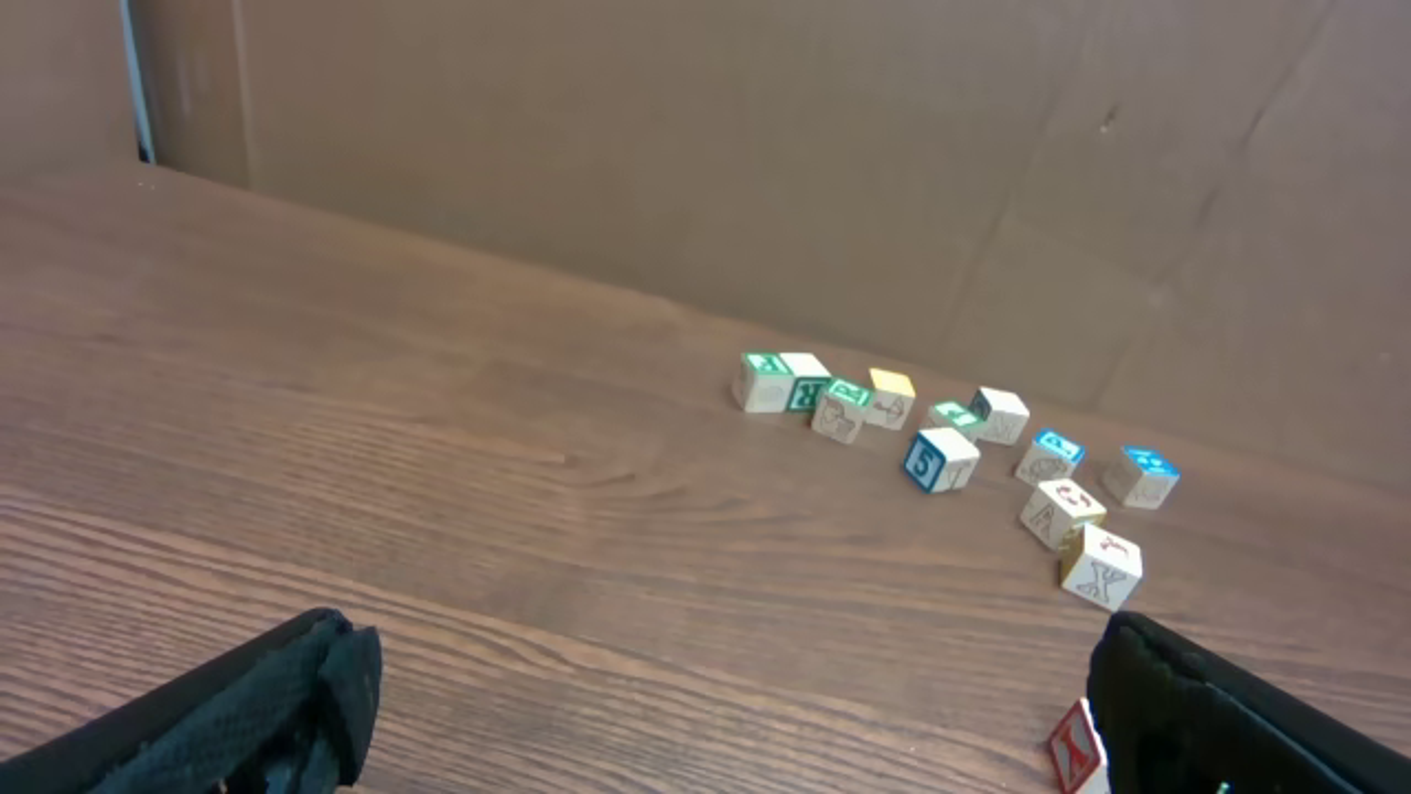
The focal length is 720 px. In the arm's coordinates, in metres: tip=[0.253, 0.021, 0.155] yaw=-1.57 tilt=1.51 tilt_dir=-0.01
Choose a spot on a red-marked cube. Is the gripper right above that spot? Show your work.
Red-marked cube: pixel (1076, 748)
Spot straight below the gripper: below the picture
Offset right in the picture ≈ 0.198 m
Offset up in the picture ≈ 0.119 m
Picture right, in the arm's axes = (cos(yaw), sin(yaw)) = (cos(-1.57), sin(-1.57)) = (0.001, -1.000)
Picture up, in the arm's axes = (-sin(yaw), cos(yaw)) = (1.000, 0.001)
Move = offset right * picture right + offset up * picture up = 0.198 * (0.001, -1.000) + 0.119 * (1.000, 0.001) = (0.119, -0.198) m
New position = tip + move = (0.253, 0.021) + (0.119, -0.198) = (0.372, -0.177) m
Length of the move = sqrt(0.119^2 + (-0.198)^2) = 0.231 m
Lined up (within 0.02 m)? 0.231 >= 0.02, so no
